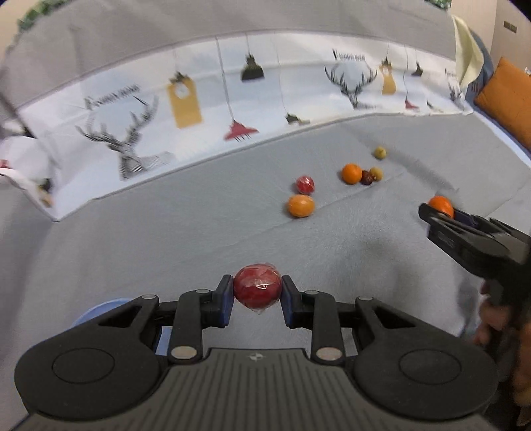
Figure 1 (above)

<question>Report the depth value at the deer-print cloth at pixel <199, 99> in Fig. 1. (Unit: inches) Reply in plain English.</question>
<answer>The distance between the lens and the deer-print cloth at pixel <199, 99> in Fig. 1 is 19.7 inches.</answer>
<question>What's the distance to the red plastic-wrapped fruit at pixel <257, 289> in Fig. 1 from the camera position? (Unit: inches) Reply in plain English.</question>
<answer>The depth of the red plastic-wrapped fruit at pixel <257, 289> in Fig. 1 is 5.0 inches.</answer>
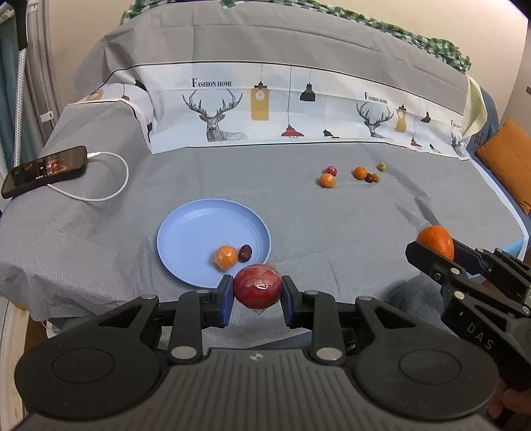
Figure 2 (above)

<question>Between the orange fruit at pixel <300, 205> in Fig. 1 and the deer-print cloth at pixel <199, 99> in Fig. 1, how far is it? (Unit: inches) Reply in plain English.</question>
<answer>The 3D distance between the deer-print cloth at pixel <199, 99> in Fig. 1 and the orange fruit at pixel <300, 205> in Fig. 1 comes to 13.7 inches.</answer>
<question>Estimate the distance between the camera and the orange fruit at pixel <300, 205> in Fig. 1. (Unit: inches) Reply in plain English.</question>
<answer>In camera coordinates, the orange fruit at pixel <300, 205> in Fig. 1 has a depth of 14.4 inches.</answer>
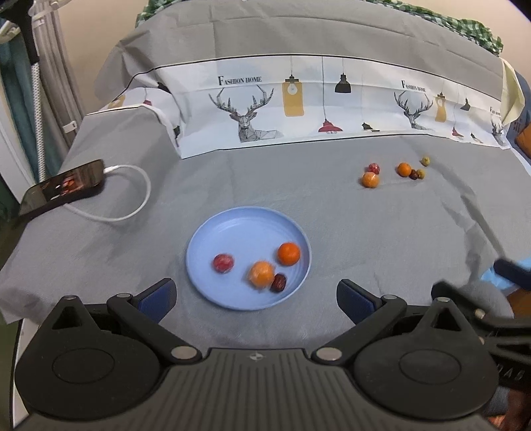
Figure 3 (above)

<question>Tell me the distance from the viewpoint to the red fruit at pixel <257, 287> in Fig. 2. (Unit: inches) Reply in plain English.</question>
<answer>Relative to the camera, the red fruit at pixel <257, 287> in Fig. 2 sits at a depth of 5.1 inches.</answer>
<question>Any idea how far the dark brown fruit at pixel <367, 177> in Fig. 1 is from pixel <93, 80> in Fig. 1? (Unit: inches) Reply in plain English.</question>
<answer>distance from the dark brown fruit at pixel <367, 177> in Fig. 1 to pixel <93, 80> in Fig. 1 is roughly 23.8 inches</answer>
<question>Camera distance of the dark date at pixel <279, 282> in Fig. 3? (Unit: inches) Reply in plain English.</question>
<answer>In camera coordinates, the dark date at pixel <279, 282> in Fig. 3 has a depth of 14.2 inches.</answer>
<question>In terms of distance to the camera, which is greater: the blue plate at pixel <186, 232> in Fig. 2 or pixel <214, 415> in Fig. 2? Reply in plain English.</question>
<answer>Comparing pixel <214, 415> in Fig. 2 and the blue plate at pixel <186, 232> in Fig. 2, the more distant object is the blue plate at pixel <186, 232> in Fig. 2.</answer>
